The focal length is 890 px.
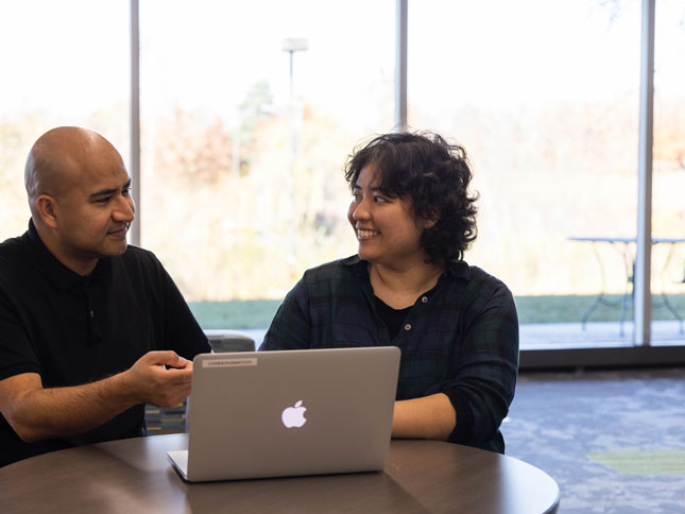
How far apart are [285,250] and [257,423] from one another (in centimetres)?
404

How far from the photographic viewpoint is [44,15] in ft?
16.4

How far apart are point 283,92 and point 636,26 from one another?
97.2 inches

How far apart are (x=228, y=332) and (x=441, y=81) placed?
3.55 m

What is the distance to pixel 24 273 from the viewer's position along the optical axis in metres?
2.03

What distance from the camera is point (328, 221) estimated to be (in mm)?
5574

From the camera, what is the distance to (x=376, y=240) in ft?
7.10

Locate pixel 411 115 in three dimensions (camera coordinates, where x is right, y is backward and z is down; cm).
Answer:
(44, -571, -91)

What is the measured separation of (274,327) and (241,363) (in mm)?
761

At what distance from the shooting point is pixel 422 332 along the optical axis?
210cm

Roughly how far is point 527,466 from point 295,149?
13.0 ft

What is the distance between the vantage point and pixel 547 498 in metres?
1.55

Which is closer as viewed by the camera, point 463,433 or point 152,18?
point 463,433

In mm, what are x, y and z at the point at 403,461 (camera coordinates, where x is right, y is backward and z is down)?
(118, -1735, 400)

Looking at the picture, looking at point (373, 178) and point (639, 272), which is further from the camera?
point (639, 272)

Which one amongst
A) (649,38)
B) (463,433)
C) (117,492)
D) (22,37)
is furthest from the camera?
(649,38)

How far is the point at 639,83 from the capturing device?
6.02 metres

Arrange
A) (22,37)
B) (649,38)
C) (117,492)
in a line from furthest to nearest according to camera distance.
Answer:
(649,38) > (22,37) > (117,492)

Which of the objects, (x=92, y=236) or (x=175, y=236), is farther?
(x=175, y=236)

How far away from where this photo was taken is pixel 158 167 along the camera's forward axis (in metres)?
5.29

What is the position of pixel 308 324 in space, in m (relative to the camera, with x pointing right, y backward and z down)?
(-0.08, -2.21, 0.17)

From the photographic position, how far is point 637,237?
6073 millimetres

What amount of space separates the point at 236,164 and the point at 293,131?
0.41 metres
